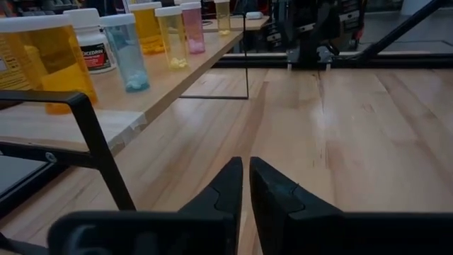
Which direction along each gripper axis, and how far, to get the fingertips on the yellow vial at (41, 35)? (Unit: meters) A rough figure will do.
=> It's 0.13 meters to the left, 0.06 meters up and 0.06 meters forward in the gripper's frame.
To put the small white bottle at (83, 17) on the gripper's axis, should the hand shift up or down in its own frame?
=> Go up.
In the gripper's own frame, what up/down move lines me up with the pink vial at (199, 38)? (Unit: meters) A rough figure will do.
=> The TCP, moving up or down in the gripper frame to center on the pink vial at (199, 38), needs to go 0.07 meters up.
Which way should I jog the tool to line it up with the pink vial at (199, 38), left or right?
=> Pretty sure it's left.
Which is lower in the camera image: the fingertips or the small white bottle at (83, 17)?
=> The fingertips are lower in the camera image.
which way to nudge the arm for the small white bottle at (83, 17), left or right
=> Going by the photo, left.
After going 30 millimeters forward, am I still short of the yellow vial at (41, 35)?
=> Yes
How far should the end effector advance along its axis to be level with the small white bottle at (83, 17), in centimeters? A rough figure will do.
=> About 17 centimeters along the axis.
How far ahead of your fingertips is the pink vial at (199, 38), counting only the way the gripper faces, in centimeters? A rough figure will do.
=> 24 centimeters.
